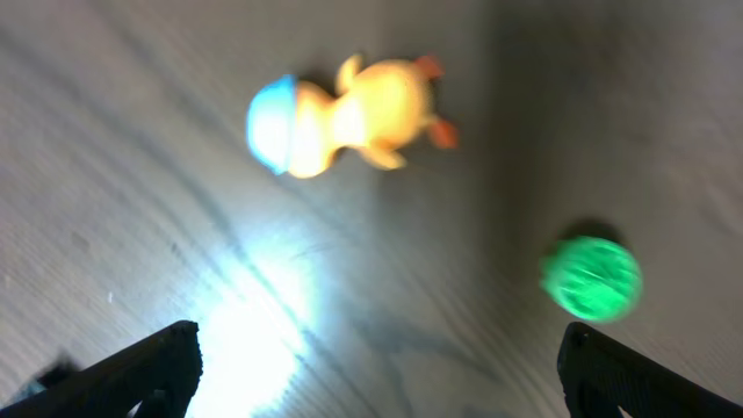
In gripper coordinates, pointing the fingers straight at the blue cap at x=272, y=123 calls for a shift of 0.055 m left and 0.024 m up.
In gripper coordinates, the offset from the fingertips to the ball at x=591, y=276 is 0.137 m right, 0.069 m down and 0.122 m forward.
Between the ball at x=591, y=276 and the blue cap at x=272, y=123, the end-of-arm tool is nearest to the blue cap.
